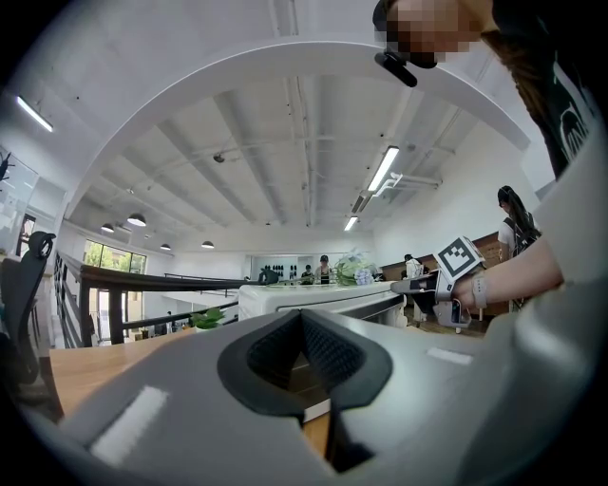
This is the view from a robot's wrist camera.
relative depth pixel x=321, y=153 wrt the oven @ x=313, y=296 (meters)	2.55
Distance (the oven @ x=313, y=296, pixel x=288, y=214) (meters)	5.77
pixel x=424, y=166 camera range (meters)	2.42
